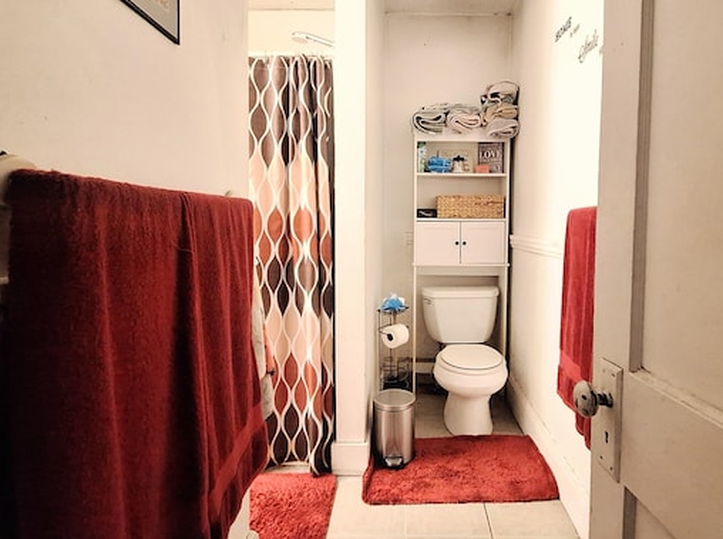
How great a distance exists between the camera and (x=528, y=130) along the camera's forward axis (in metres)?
2.97

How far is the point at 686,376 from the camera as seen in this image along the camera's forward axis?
2.06 ft

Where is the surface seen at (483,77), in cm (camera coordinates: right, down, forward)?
(81, -128, 354)

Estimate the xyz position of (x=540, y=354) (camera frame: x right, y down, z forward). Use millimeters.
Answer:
(893, 432, 2587)

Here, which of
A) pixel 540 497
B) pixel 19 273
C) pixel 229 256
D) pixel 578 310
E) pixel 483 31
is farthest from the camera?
pixel 483 31

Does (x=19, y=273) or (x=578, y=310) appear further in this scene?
(x=578, y=310)

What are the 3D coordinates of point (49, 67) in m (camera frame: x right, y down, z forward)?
(-0.42, -0.27, 0.68)

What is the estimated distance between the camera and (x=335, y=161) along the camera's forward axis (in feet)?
7.81

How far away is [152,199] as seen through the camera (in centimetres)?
74

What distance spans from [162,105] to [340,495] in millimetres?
1807

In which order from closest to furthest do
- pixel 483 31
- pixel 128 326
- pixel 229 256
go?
pixel 128 326, pixel 229 256, pixel 483 31

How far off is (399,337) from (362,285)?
49 centimetres

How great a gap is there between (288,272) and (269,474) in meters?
0.96

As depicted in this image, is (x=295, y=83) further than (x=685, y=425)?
Yes

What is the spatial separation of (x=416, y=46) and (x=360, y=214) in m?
1.76

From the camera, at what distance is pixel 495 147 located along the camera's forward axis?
3.39m

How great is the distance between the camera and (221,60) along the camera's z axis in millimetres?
1342

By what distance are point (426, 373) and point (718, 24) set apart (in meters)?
3.25

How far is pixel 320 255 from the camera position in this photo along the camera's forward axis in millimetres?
2362

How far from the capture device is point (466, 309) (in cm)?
324

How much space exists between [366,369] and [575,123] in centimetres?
140

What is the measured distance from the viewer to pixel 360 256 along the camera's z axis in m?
2.38
